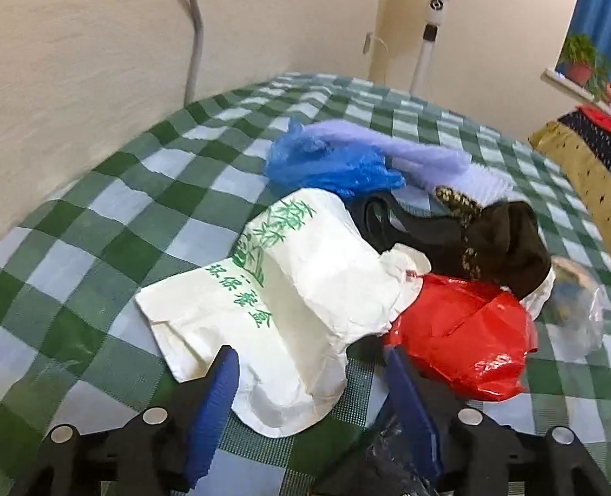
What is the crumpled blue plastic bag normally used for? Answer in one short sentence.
It is used for holding and carrying things.
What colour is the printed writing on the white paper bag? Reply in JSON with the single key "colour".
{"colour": "green"}
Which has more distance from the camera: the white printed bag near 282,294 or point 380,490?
Farther: the white printed bag near 282,294
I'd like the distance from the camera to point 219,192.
It's roughly 212mm from the lens.
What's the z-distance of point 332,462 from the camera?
Close to 111mm.
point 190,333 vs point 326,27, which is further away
It would be point 326,27.
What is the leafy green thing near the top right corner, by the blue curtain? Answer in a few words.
a potted plant
